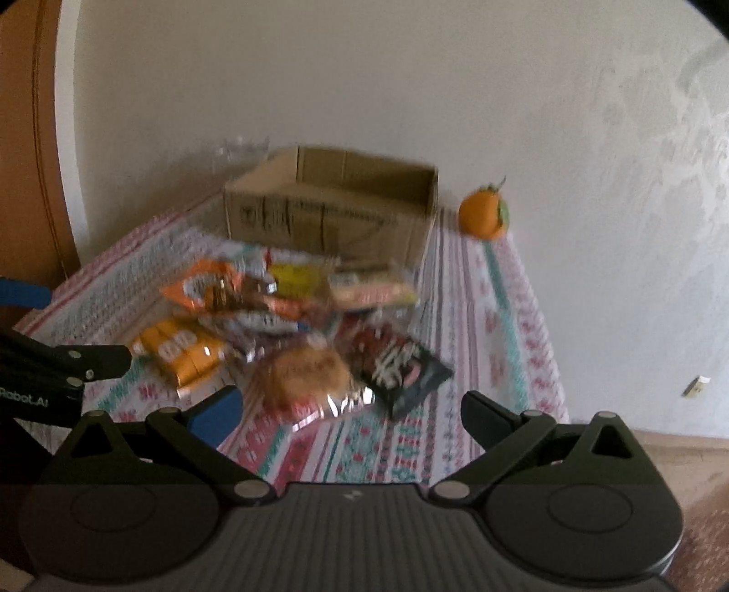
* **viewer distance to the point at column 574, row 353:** 69 cm
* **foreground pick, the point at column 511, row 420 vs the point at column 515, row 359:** The point at column 511, row 420
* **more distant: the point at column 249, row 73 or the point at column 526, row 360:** The point at column 249, row 73
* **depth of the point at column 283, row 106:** 53 cm
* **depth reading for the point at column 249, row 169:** 54 cm
